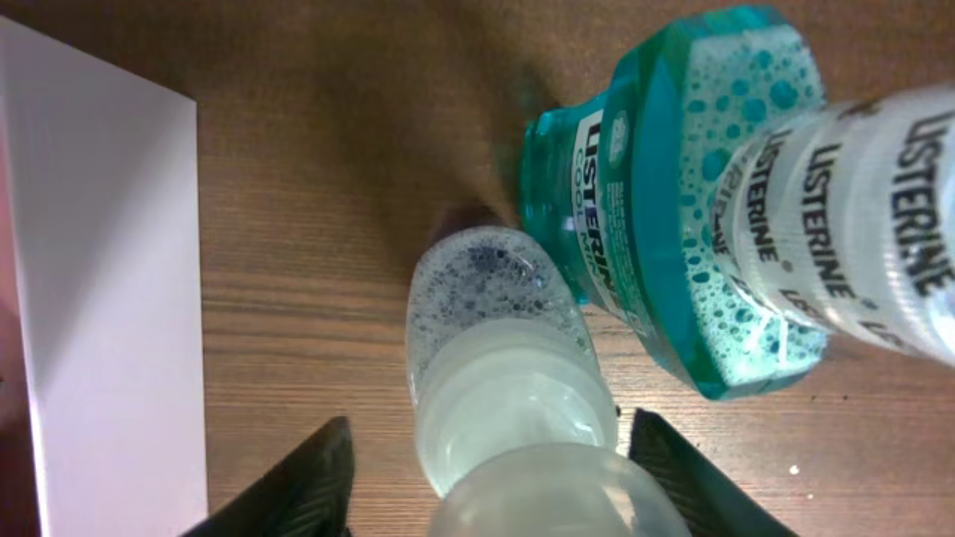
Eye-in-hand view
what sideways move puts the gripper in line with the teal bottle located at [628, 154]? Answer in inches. 1.2 in right.
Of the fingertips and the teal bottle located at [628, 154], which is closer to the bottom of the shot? The fingertips.
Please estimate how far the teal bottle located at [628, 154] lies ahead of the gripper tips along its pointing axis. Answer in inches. About 0.9 in.
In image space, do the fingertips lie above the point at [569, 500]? Yes.
